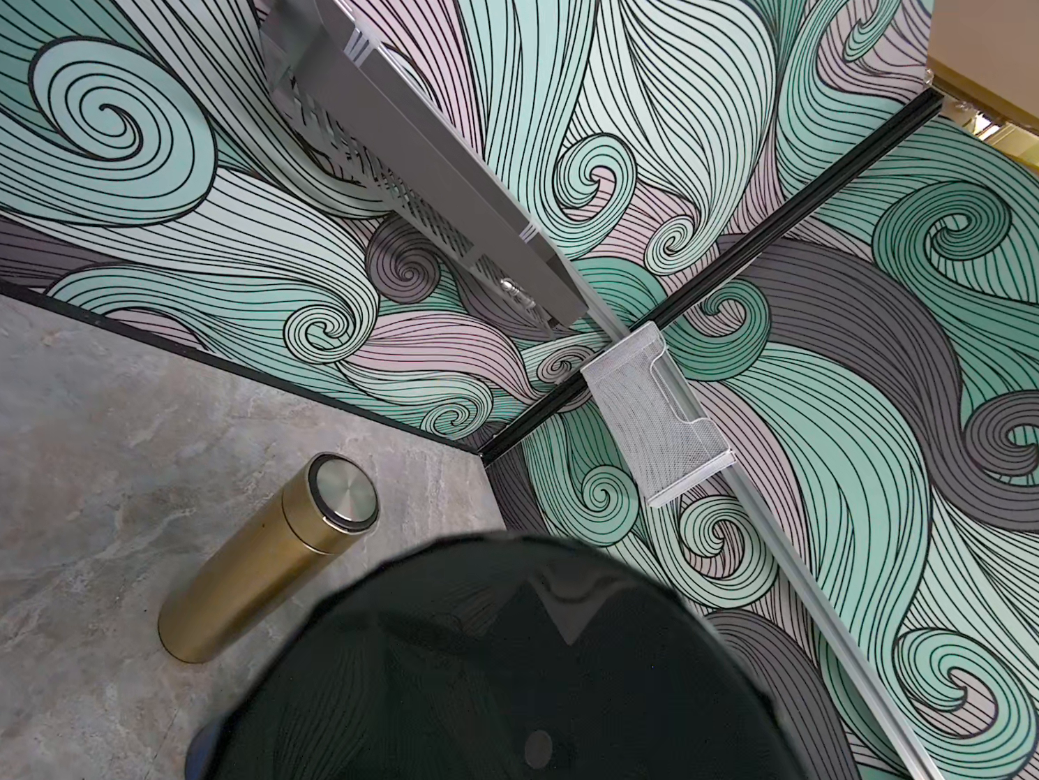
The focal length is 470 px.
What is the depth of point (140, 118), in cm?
42.6
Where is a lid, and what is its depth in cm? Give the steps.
Location: (338, 481)
Edges: (312, 462), (373, 523)
Size in the image = √((373 − 312)² + (523 − 462)²) = 86 px
True size ≈ 5.8 cm
Depth = focal length × true size / size in the image = 470 × 5.8 / 86 = 31.7 cm
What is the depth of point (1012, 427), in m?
0.60
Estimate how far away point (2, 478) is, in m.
0.38
